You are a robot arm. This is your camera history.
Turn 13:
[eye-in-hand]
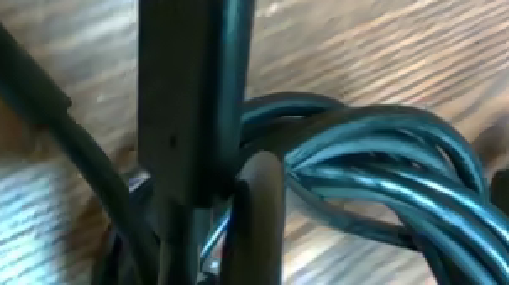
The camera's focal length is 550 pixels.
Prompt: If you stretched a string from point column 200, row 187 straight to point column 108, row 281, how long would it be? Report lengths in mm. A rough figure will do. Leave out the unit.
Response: 45

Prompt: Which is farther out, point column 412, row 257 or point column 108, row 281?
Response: point column 412, row 257

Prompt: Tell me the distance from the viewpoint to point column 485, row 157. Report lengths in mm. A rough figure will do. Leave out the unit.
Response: 179

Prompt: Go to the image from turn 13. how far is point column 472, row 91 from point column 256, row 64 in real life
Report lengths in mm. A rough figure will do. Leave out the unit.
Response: 74

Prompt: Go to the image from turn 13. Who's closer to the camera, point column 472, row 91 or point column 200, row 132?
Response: point column 200, row 132

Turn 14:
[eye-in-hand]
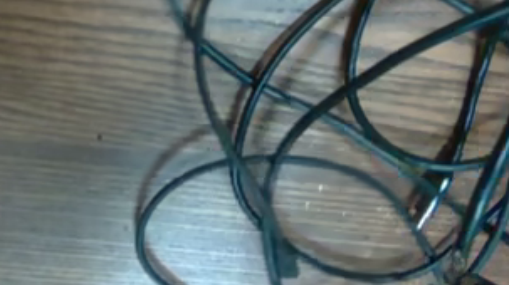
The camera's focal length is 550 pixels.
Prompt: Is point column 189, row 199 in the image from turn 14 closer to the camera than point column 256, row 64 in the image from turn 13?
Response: Nope.

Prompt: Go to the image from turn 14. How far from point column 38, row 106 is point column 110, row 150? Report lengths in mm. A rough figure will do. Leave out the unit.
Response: 40

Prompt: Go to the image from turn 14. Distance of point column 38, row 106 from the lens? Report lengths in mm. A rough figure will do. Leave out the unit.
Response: 246

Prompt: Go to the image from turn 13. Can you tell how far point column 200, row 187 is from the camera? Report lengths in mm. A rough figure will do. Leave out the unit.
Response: 81

